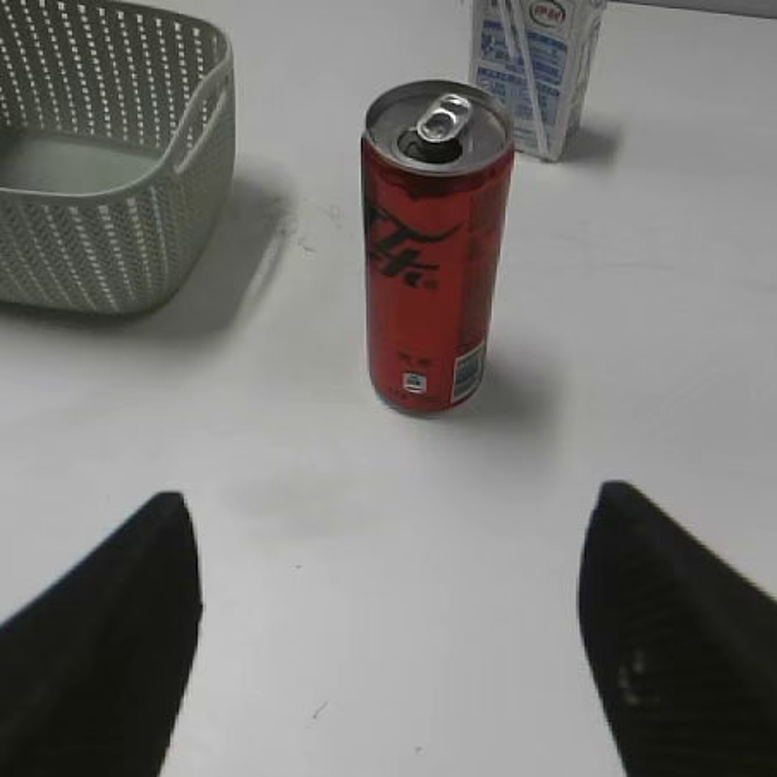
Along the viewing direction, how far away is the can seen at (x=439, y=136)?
29.1 cm
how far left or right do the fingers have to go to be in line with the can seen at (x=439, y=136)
1.9 cm right
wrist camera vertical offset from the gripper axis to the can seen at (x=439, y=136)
3.0 cm up
